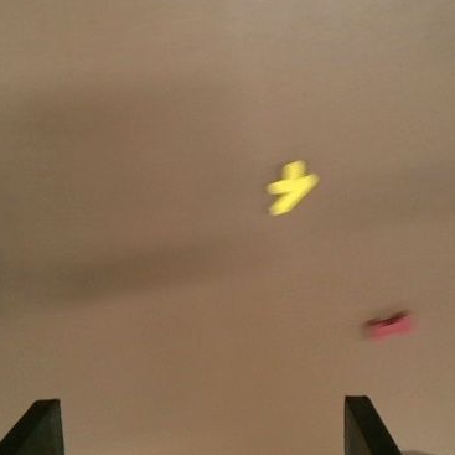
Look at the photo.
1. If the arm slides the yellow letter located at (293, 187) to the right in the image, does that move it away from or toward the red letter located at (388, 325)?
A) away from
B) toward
B
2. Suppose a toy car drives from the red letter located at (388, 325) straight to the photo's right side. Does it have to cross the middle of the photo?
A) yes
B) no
B
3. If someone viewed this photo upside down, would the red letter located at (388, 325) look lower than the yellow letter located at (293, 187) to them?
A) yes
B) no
B
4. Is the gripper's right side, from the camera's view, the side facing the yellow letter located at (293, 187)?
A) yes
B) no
A
